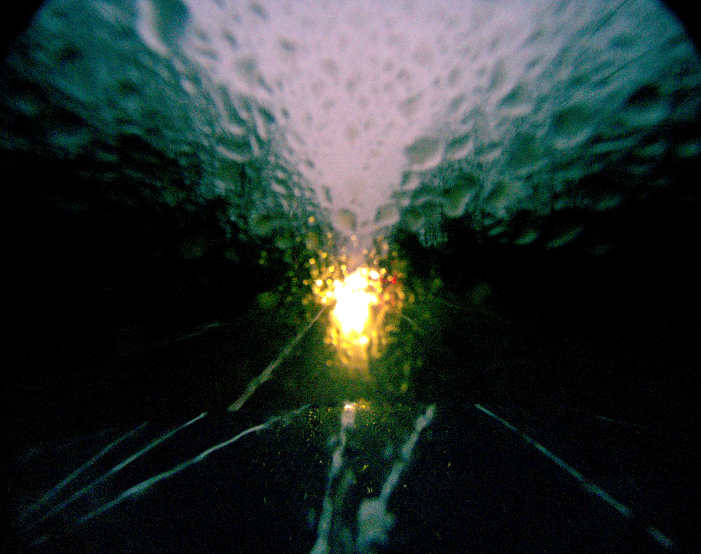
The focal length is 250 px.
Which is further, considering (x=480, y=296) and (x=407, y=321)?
(x=480, y=296)

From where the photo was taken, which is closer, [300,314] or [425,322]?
[425,322]

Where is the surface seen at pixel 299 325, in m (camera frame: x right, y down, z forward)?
(-1.97, 1.70, 9.26)

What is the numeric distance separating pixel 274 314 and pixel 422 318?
23.6 feet

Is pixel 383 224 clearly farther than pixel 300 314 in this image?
Yes

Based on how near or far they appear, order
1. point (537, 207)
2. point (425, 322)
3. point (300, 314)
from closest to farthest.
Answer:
1. point (425, 322)
2. point (300, 314)
3. point (537, 207)

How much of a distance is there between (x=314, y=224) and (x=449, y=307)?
32304mm

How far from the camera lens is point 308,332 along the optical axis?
7664 millimetres

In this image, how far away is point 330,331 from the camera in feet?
25.4

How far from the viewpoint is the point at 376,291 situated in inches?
1031

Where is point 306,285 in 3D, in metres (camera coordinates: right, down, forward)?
(-8.84, 1.09, 47.68)

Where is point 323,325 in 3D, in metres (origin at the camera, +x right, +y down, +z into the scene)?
(-1.00, 1.61, 8.62)

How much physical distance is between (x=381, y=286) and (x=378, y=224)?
47.8 meters

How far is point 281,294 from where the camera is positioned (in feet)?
95.1

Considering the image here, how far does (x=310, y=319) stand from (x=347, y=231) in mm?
64699

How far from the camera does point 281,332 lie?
26.4 ft

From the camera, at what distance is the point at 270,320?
10825mm

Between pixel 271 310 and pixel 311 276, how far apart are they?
3722cm

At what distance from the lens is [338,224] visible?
71.7 metres

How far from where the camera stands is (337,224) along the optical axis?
71125 mm

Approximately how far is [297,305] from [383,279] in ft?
36.1

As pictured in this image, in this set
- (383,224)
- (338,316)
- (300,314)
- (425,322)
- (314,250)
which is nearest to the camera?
(425,322)

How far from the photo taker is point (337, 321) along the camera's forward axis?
31.1ft
